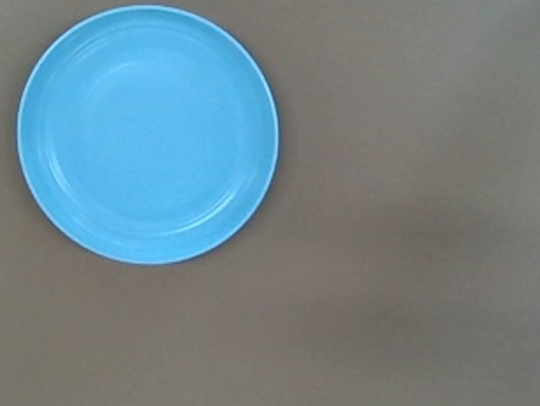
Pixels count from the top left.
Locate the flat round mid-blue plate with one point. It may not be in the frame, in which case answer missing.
column 150, row 134
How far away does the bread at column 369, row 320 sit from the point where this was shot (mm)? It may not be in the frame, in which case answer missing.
missing
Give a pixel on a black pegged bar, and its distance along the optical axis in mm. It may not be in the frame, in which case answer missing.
missing
